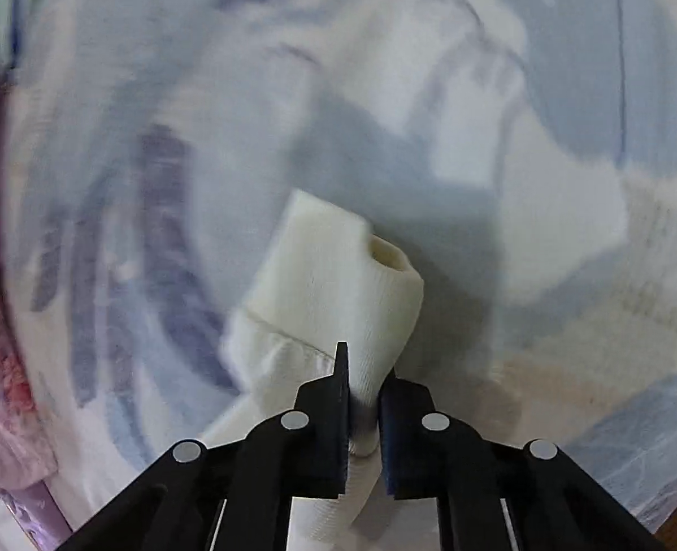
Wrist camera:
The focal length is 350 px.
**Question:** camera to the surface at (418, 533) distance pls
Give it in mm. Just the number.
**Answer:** 209

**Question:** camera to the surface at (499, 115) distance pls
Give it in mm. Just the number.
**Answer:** 149

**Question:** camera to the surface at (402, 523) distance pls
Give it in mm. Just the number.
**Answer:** 212

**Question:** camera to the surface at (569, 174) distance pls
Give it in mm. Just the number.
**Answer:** 143

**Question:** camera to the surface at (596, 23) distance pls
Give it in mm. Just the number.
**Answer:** 114

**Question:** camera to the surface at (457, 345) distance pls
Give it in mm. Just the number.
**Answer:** 177

